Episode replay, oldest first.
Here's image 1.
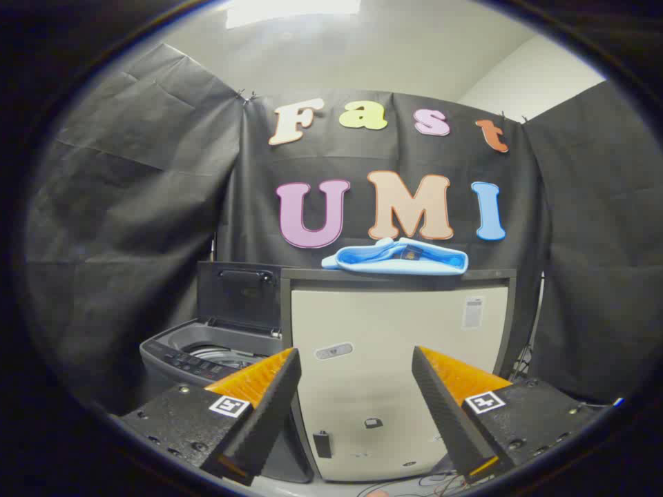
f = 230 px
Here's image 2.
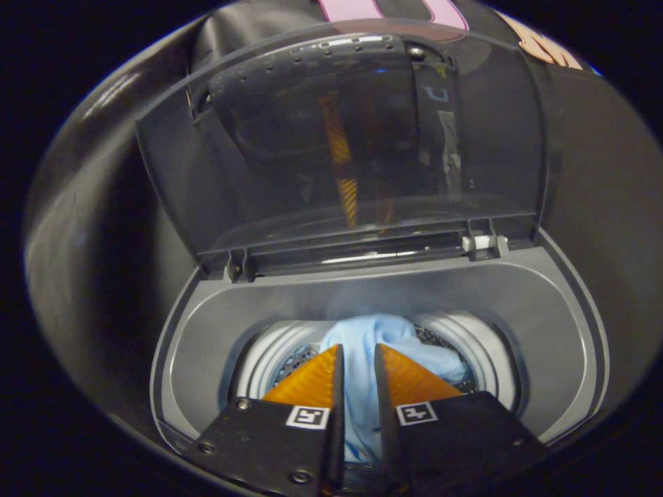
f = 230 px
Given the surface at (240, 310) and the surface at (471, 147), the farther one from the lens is the surface at (240, 310).
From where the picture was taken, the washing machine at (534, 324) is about 112 mm away.
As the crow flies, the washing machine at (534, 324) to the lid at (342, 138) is 215 mm.
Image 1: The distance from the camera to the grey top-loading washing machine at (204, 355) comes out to 552 mm.
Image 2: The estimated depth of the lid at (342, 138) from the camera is 134 mm.
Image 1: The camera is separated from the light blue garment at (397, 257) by 317 mm.
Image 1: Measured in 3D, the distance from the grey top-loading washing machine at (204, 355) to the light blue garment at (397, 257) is 668 mm.
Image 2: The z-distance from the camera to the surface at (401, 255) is 183 mm.
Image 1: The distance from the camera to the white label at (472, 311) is 300 mm.
